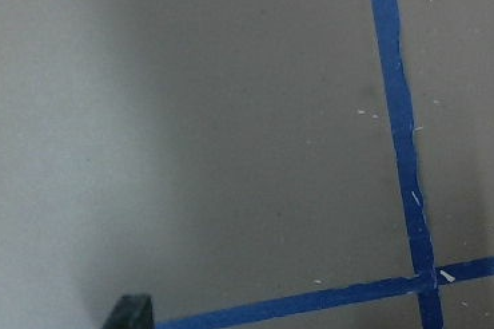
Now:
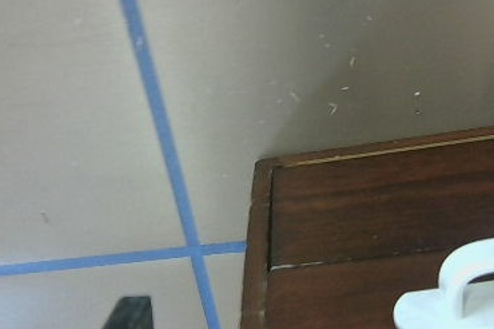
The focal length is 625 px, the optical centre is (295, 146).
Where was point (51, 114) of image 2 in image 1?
out of view
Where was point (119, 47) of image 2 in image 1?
out of view
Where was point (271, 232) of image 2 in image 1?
out of view
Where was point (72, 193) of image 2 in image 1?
out of view
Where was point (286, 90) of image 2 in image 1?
out of view
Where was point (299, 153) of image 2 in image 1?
out of view
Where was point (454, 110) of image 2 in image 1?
out of view
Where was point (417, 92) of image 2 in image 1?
out of view
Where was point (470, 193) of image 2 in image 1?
out of view
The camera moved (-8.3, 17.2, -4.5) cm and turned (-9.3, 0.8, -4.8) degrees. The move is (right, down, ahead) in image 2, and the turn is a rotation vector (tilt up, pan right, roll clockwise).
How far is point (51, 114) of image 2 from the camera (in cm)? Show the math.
In image 1: out of view, so can't triangulate
Estimated depth ≈ 40.7 cm
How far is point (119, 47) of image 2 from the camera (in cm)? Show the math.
In image 1: out of view, so can't triangulate
Estimated depth ≈ 38.4 cm
